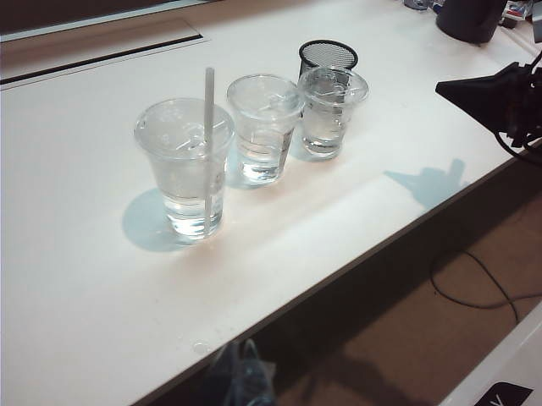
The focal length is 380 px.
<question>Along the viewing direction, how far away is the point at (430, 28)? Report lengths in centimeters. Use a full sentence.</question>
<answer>The point at (430, 28) has a depth from the camera of 92.8 cm.</answer>
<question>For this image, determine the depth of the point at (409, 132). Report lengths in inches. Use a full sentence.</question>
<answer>From the viewpoint of this photo, the point at (409, 132) is 25.7 in away.</answer>
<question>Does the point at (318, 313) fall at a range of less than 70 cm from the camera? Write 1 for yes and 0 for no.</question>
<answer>0</answer>
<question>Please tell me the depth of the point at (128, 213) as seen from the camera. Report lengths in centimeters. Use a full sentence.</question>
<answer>From the lens, the point at (128, 213) is about 48.1 cm away.</answer>
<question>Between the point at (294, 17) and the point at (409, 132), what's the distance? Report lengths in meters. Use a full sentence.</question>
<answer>The point at (294, 17) and the point at (409, 132) sit about 0.435 m from each other.</answer>
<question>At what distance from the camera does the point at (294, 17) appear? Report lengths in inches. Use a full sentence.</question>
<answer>From the viewpoint of this photo, the point at (294, 17) is 35.2 in away.</answer>
